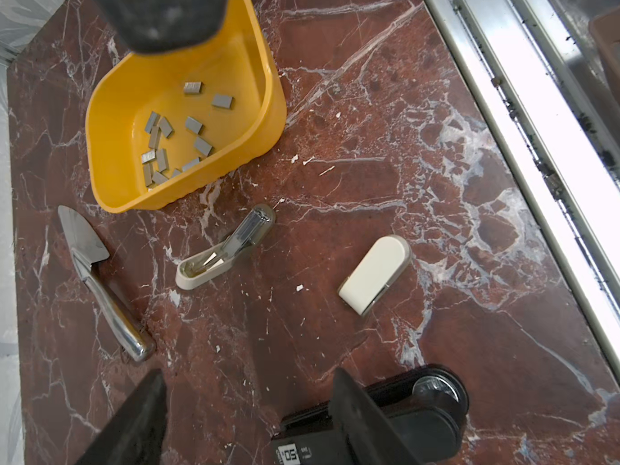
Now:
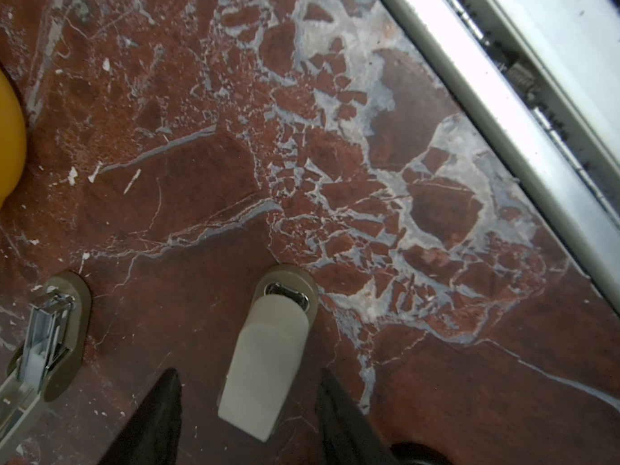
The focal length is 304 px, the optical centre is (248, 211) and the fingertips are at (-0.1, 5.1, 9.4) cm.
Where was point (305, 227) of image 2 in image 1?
[416, 220]
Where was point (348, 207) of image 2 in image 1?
[443, 216]
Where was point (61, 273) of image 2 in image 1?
[263, 204]
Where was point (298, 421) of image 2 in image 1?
[373, 331]
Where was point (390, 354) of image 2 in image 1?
[444, 304]
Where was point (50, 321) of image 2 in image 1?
[256, 221]
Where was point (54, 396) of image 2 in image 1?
[234, 266]
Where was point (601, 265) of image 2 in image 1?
[579, 286]
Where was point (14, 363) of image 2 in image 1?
[210, 245]
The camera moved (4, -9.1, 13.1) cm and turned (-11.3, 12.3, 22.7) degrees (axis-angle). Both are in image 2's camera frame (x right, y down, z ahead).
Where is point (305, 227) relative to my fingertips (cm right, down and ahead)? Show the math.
In image 1: (416, 220)
Lens distortion: small
With the camera's turn undone = (416, 220) rotated by (11.3, -12.3, -22.7) degrees = (324, 113)
Shift in y = 113 − 227 = -114 px
Pixels from centre = 113 − 211 = -98 px
Depth = (focal length × move down − pixels from centre × move ahead) ÷ shift = (304 × (-9.1) − (-98) × 13.1) ÷ (-114) = (-2766.4 − (-1283.8)) ÷ (-114) = -1482.6 ÷ (-114) = 13.0 cm
Right of the camera = (x − centre x) × depth ÷ focal length = (305 − 248) × 13.0 ÷ 304 = 2.4 cm
Down from the camera = (y − centre y) × depth ÷ focal length = (227 − 211) × 13.0 ÷ 304 = 0.7 cm
From the fingertips = (right, down, depth) − fingertips = (2.4, 0.7, 13.0) − (-0.1, 5.1, 9.4) = (2.5, -4.4, 3.6) cm
If I closed now, would that point be between the fingertips? no
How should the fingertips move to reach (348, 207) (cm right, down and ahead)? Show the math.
In image 1: (443, 216)
Lens distortion: small
With the camera's turn undone = (443, 216) rotated by (11.3, -12.3, -22.7) degrees = (344, 100)
Shift in y = 100 − 207 = -107 px
Pixels from centre = 100 − 211 = -111 px
Depth = (focal length × move down − pixels from centre × move ahead) ÷ shift = (304 × (-9.1) − (-111) × 13.1) ÷ (-107) = (-2766.4 − (-1454.1)) ÷ (-107) = -1312.3 ÷ (-107) = 12.3 cm
Right of the camera = (x − centre x) × depth ÷ focal length = (348 − 248) × 12.3 ÷ 304 = 4.0 cm
Down from the camera = (y − centre y) × depth ÷ focal length = (207 − 211) × 12.3 ÷ 304 = -0.2 cm
From the fingertips = (right, down, depth) − fingertips = (4.0, -0.2, 12.3) − (-0.1, 5.1, 9.4) = (4.1, -5.3, 2.9) cm
If I closed now, would that point be between the fingertips? no
